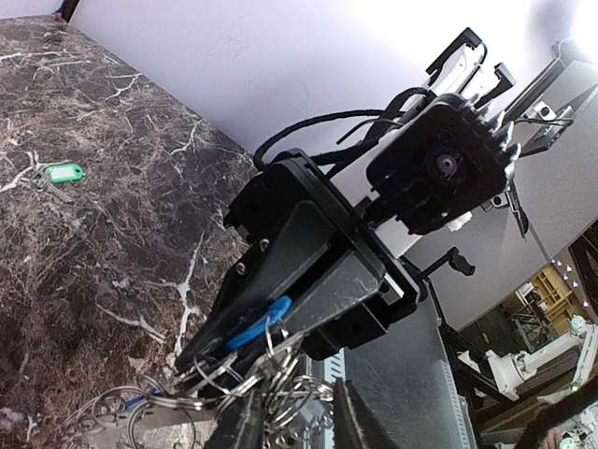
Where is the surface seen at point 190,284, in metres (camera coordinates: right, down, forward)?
(-0.109, 0.063, 0.332)

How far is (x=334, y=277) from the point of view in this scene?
0.121 metres

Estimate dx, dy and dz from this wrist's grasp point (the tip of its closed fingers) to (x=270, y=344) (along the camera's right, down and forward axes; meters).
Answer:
(-0.009, -0.017, 0.003)

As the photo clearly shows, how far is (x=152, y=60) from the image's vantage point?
0.632 metres

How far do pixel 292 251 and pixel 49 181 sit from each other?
30.2cm

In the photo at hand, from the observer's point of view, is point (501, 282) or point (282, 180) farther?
point (501, 282)

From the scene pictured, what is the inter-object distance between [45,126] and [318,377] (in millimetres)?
464

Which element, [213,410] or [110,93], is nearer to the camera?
[213,410]

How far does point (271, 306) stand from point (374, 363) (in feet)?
1.368

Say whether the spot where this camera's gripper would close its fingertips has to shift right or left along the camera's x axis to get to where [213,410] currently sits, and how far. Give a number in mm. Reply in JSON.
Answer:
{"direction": "left", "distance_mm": 27}

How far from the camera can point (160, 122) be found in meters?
0.505

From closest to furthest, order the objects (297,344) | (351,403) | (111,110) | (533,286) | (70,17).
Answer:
(351,403)
(297,344)
(111,110)
(70,17)
(533,286)

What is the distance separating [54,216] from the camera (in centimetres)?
25.7

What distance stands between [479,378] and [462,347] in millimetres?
101

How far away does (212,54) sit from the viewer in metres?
0.626

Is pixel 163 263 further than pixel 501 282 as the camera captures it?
No

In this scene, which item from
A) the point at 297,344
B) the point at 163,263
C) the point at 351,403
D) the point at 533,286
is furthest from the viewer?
the point at 533,286

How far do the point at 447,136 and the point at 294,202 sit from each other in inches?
2.91

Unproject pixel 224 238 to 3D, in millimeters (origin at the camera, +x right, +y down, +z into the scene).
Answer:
(-89, 17, 425)

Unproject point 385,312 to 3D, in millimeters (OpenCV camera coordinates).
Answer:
(47, 44, 153)

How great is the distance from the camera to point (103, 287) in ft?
0.833

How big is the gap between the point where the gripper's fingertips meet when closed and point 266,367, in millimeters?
14

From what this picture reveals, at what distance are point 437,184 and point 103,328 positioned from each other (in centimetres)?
26.4

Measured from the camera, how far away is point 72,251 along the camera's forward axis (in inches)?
9.90

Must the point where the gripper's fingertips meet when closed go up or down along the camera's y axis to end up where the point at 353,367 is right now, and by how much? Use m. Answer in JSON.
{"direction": "down", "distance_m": 0.144}

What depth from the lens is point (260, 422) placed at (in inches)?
2.81

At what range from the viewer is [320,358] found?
16.5 centimetres
